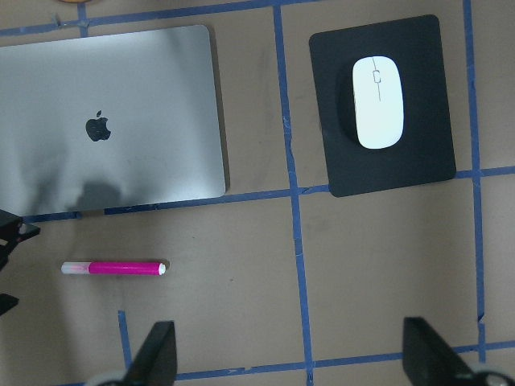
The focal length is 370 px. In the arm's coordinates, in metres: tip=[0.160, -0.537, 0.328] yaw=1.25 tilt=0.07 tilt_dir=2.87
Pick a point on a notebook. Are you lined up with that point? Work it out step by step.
Notebook: at (109, 120)
Going straight down, the gripper lands at: (270, 227)
Error right in the picture ≈ -0.200 m
Error up in the picture ≈ 0.143 m
Picture right, in the arm's axes = (cos(yaw), sin(yaw)) = (cos(1.25), sin(1.25)) = (0.315, 0.949)
Picture up, in the arm's axes = (-sin(yaw), cos(yaw)) = (-0.949, 0.315)
Move = error right × picture right + error up × picture up = -0.200 × (0.315, 0.949) + 0.143 × (-0.949, 0.315) = (-0.199, -0.145) m
New position = tip + move = (0.160, -0.537) + (-0.199, -0.145) = (-0.039, -0.682) m
Distance to move = √((-0.199)² + (-0.145)²) = 0.246 m
Lined up (within 0.02 m)? 0.246 ≥ 0.02, so no
